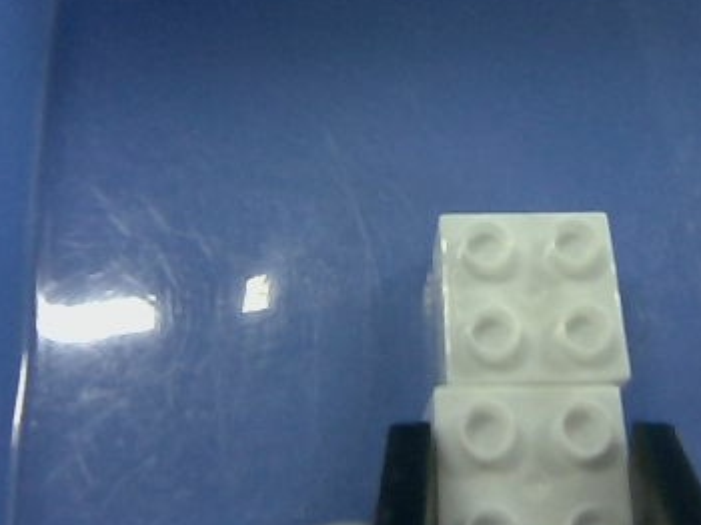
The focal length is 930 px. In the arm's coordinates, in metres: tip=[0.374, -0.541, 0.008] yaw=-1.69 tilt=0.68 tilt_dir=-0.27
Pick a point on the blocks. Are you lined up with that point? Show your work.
Blocks: at (533, 357)
Where the gripper would land if it went straight down: (533, 488)
Gap right in the picture ≈ -0.001 m
Gap up in the picture ≈ 0.019 m
Picture right, in the arm's axes = (cos(yaw), sin(yaw)) = (cos(-1.69), sin(-1.69)) = (-0.119, -0.993)
Picture up, in the arm's axes = (-sin(yaw), cos(yaw)) = (0.993, -0.119)
Move = gap right × picture right + gap up × picture up = -0.001 × (-0.119, -0.993) + 0.019 × (0.993, -0.119) = (0.019, -0.001) m
Target = tip + move = (0.374, -0.541) + (0.019, -0.001) = (0.393, -0.542) m
Length of the move = √(0.019² + (-0.001)²) = 0.019 m
Lined up (within 0.02 m)? 0.019 < 0.02, so yes
